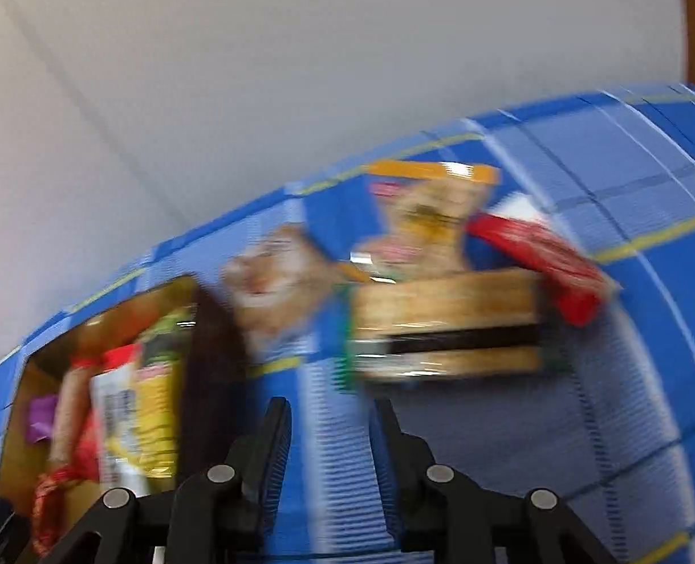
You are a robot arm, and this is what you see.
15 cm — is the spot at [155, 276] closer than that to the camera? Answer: No.
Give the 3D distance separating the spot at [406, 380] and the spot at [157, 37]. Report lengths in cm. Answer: 32.6 cm.
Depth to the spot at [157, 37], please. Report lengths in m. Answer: 0.214 m.
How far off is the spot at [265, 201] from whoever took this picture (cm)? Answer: 30.3 cm.
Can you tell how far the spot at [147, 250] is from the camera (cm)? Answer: 33.9 cm.
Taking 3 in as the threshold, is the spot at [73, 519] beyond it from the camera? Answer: Yes.
